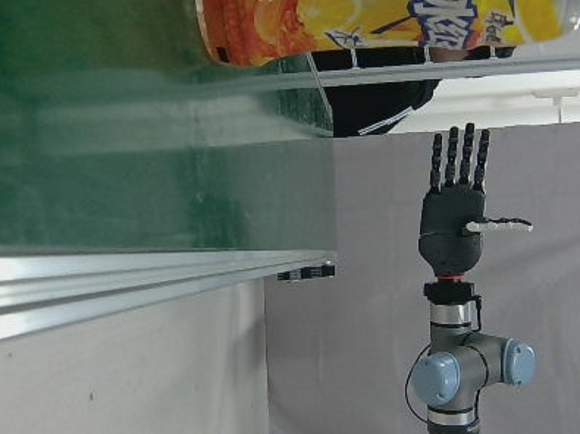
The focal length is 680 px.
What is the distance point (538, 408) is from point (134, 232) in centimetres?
148.0

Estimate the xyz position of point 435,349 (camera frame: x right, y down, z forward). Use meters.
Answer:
(0.253, 0.231, 1.174)

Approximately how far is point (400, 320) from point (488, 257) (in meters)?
0.248

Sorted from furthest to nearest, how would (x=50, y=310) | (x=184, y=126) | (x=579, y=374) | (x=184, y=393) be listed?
(x=579, y=374)
(x=184, y=393)
(x=184, y=126)
(x=50, y=310)

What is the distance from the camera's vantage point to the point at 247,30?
343 mm

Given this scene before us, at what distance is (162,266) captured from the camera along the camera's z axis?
0.854 feet

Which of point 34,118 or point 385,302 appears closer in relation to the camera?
point 34,118

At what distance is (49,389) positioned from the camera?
0.580 m

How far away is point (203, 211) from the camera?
0.329 meters

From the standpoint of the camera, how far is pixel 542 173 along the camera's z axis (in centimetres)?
153.0

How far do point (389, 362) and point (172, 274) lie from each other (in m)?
1.361

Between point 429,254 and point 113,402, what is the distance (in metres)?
0.666

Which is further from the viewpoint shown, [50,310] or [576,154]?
[576,154]

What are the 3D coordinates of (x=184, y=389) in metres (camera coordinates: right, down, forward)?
(-0.149, 0.244, 0.960)

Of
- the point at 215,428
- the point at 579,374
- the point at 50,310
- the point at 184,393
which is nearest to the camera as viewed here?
the point at 50,310

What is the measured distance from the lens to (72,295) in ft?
0.603

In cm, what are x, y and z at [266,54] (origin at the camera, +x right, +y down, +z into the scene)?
(-1.2, -8.6, 35.9)

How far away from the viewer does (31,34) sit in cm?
17.3

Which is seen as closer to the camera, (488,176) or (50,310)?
(50,310)

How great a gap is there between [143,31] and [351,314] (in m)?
1.370

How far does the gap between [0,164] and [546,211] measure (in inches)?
59.62

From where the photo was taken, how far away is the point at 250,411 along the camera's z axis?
1.408 metres

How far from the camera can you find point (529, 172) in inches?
60.42
